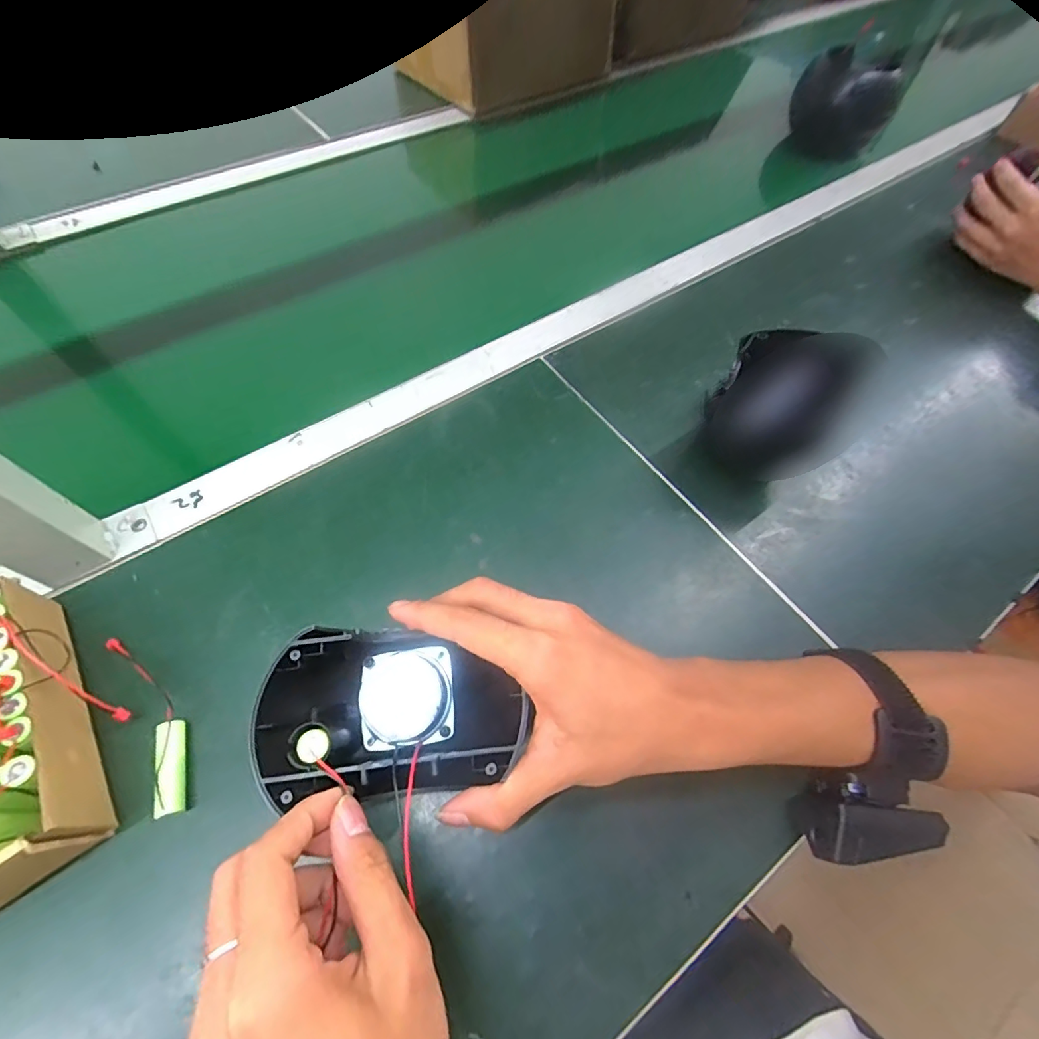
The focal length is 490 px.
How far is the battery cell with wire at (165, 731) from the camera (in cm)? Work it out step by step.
Endpoints: (120, 640), (170, 815)
True size ≈ 11.0 cm
Size in pixels = √((170 - 120)² + (815 - 640)²) = 182 px
Depth = focal length × true size / size in pixels = 490 × 11.0 / 182 = 29.6 cm
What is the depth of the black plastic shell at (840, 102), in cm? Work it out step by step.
Endpoints: (790, 98), (903, 98)
True size ≈ 16.1 cm
Size in pixels = 903 - 790 = 113 px
Depth = focal length × true size / size in pixels = 490 × 16.1 / 113 = 69.8 cm
